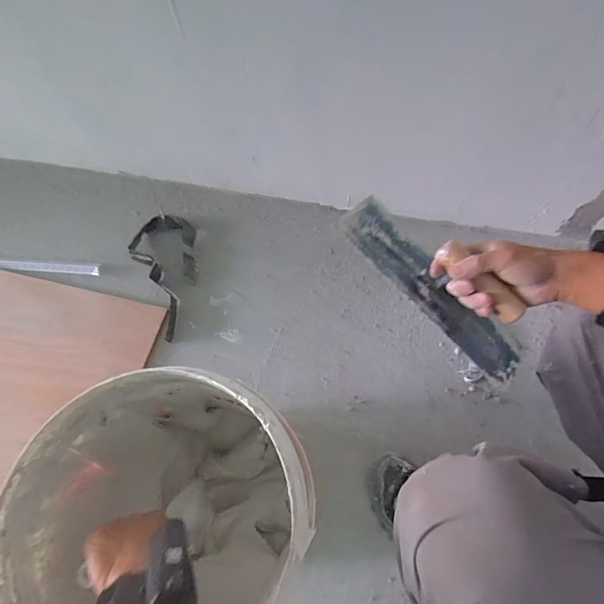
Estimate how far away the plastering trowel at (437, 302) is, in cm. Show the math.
Endpoints: (352, 208), (513, 375)
True span ≈ 29.0 cm
Span in pixels = √((513 - 352)² + (375 - 208)²) = 232 px
Focal length ≈ 370 px
Distance = focal length · true span / span in pixels = 370 · 29.0 / 232 = 46.2 cm
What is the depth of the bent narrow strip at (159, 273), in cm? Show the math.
Endpoints: (131, 240), (173, 338)
True span ≈ 24.6 cm
Span in pixels = √((173 - 131)² + (338 - 240)²) = 107 px
Distance = focal length · true span / span in pixels = 370 · 24.6 / 107 = 85.1 cm
